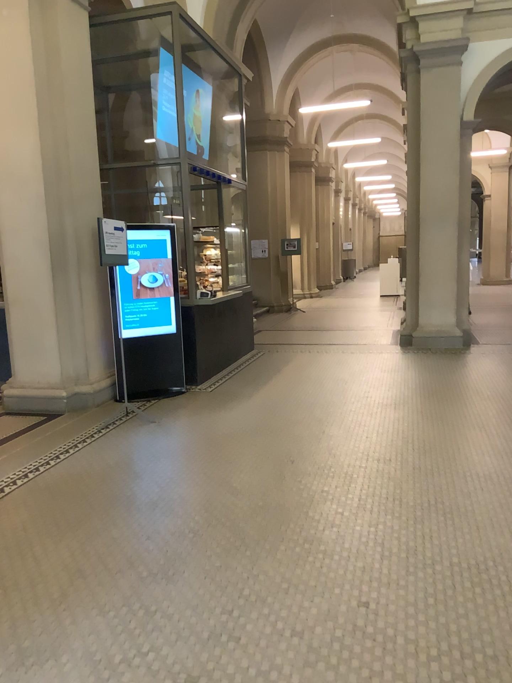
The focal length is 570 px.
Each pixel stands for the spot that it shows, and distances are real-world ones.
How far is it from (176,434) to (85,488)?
3.65 ft

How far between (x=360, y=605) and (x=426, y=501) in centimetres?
110

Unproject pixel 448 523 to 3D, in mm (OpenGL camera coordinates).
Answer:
(1023, -982, -3043)

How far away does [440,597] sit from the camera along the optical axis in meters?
2.40

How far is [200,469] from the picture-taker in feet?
12.8

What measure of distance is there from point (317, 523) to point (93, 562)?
3.88 feet

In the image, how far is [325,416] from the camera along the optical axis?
4.98 metres

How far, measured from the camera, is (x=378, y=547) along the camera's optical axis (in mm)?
2830

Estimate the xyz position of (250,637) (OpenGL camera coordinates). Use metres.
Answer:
(-0.02, -1.16, -2.20)

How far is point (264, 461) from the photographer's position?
13.2 ft

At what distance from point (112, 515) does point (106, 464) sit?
85 centimetres

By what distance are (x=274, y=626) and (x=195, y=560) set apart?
635mm

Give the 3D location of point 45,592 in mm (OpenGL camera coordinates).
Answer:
(-955, -1139, -2561)

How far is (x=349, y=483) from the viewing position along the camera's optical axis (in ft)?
11.9

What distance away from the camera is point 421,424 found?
4641 millimetres

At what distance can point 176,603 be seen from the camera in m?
2.43

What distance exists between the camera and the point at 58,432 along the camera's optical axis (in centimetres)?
486
